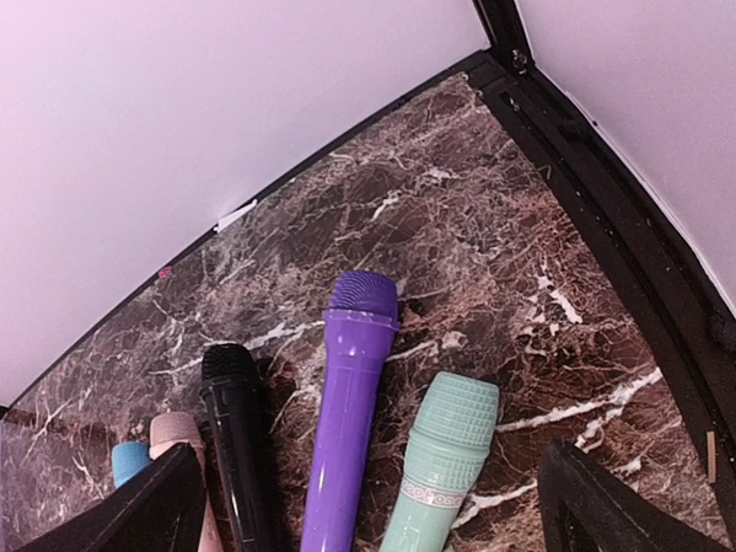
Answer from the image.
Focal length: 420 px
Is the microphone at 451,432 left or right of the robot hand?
right
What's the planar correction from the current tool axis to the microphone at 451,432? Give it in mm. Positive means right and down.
(39, 75)
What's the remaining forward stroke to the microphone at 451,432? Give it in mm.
77
